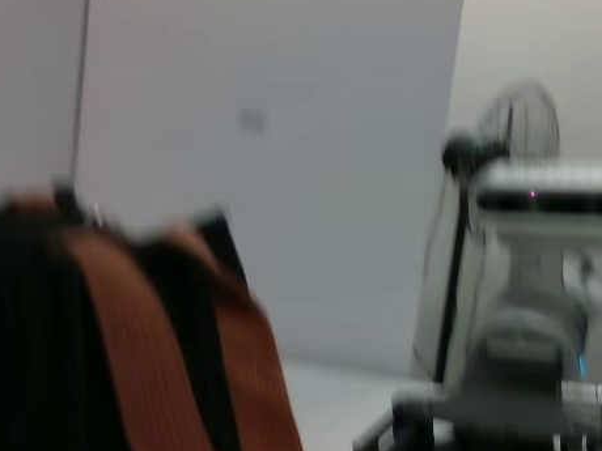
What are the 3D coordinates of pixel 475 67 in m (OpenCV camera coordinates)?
(0.505, -0.458, 2.330)

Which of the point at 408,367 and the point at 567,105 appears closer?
the point at 408,367

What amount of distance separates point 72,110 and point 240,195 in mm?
203

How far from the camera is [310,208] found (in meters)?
0.85

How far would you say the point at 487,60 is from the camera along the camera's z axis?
232.1 centimetres

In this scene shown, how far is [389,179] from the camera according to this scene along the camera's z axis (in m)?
0.83

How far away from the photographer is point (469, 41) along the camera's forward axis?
91.35 inches

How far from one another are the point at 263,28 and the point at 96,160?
234 mm

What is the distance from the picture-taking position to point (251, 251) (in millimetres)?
862

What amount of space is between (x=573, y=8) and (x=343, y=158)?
1678 millimetres

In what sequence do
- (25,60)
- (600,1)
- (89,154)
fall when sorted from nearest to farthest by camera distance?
(25,60) < (89,154) < (600,1)

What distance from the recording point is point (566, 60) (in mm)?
2282

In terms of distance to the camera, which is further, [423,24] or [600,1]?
[600,1]

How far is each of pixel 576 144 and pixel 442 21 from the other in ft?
5.34

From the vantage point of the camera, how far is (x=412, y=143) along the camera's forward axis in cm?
82.2

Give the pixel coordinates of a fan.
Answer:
(528, 137)

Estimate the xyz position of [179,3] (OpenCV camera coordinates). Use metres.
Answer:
(-0.127, -0.234, 0.855)

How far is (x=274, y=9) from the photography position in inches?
32.96
